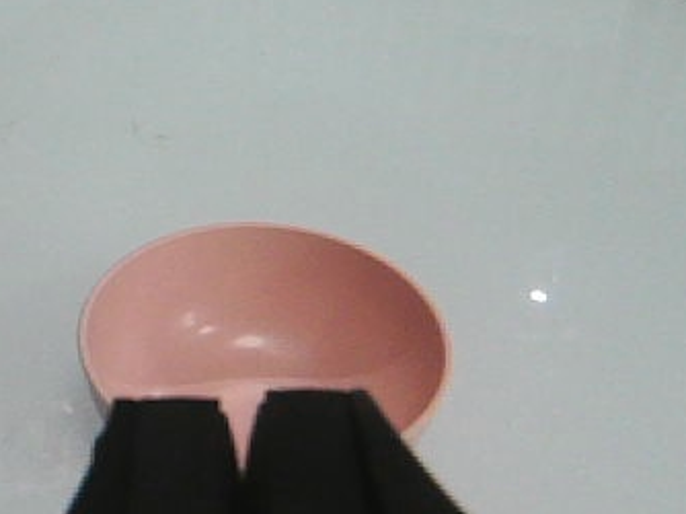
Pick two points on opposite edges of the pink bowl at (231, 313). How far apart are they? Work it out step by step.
Real size ≈ 13.1 cm
Edges: (83, 356), (439, 317)
Size in the image = √((439 − 83)² + (356 − 317)²) = 358 px
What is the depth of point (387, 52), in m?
0.71
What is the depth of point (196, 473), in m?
0.10
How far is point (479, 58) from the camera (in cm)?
70.6
